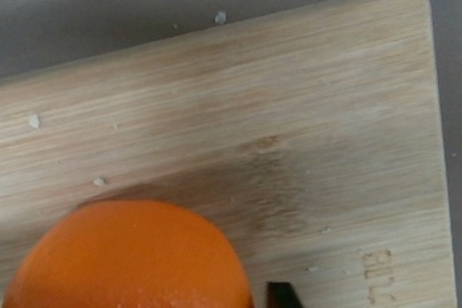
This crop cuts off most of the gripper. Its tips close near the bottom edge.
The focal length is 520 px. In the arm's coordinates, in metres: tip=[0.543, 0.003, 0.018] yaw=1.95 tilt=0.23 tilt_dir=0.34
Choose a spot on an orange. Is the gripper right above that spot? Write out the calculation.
Orange: pixel (125, 303)
Spot straight below the gripper: (127, 251)
Gap right in the picture ≈ 0.004 m
Gap up in the picture ≈ 0.029 m, after correcting for the viewing angle (in raw pixels, the point is below the landing spot)
Picture right, in the arm's axes = (cos(yaw), sin(yaw)) = (cos(1.95), sin(1.95)) = (-0.370, 0.929)
Picture up, in the arm's axes = (-sin(yaw), cos(yaw)) = (-0.929, -0.370)
Move = gap right × picture right + gap up × picture up = 0.004 × (-0.370, 0.929) + 0.029 × (-0.929, -0.370) = (-0.028, -0.007) m
Target = tip + move = (0.543, 0.003) + (-0.028, -0.007) = (0.515, -0.004) m
Length of the move = √((-0.028)² + (-0.007)²) = 0.029 m
Lined up (within 0.02 m)? 0.029 ≥ 0.02, so no
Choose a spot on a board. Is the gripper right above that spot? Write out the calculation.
Board: pixel (256, 136)
Spot straight below the gripper: (127, 251)
Gap right in the picture ≈ 0.043 m
Gap up in the picture ≈ 0.049 m
Picture right, in the arm's axes = (cos(yaw), sin(yaw)) = (cos(1.95), sin(1.95)) = (-0.370, 0.929)
Picture up, in the arm's axes = (-sin(yaw), cos(yaw)) = (-0.929, -0.370)
Move = gap right × picture right + gap up × picture up = 0.043 × (-0.370, 0.929) + 0.049 × (-0.929, -0.370) = (-0.061, 0.022) m
Target = tip + move = (0.543, 0.003) + (-0.061, 0.022) = (0.482, 0.025) m
Length of the move = √((-0.061)² + 0.022²) = 0.065 m
Lined up (within 0.02 m)? 0.065 ≥ 0.02, so no
